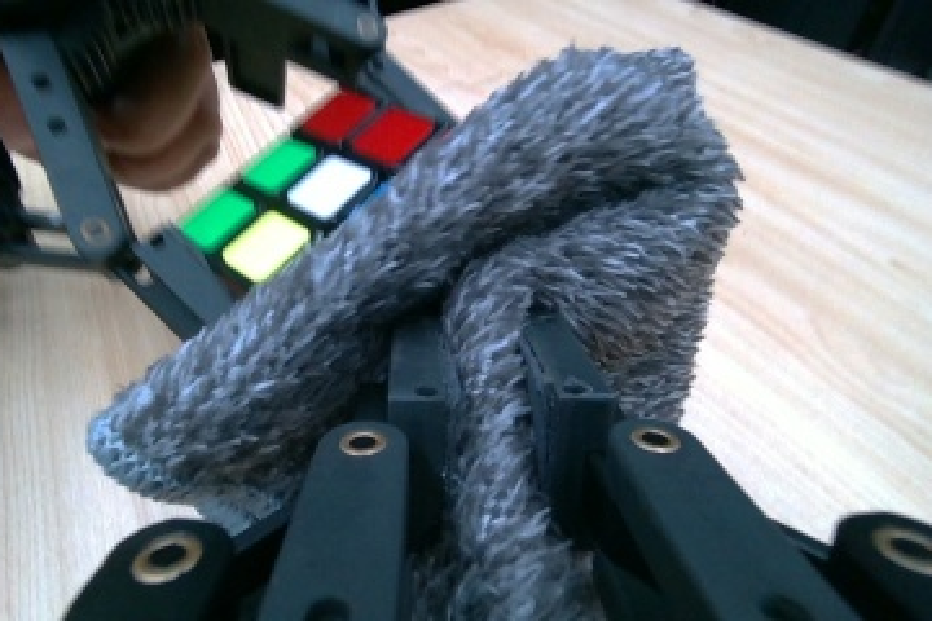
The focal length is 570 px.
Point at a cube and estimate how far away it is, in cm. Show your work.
Position in the image: (306, 182)
Endpoints: (304, 211), (352, 164)
Apparent span = √((352 − 304)² + (211 − 164)²) = 67 px
Physical span ≈ 1.5 cm
Depth = focal length × physical span / apparent span = 570 × 1.5 / 67 = 12.8 cm
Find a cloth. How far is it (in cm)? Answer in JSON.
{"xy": [500, 260], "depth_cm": 9.0}
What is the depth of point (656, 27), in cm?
45.8
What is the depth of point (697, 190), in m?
0.093
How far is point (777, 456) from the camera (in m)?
0.199
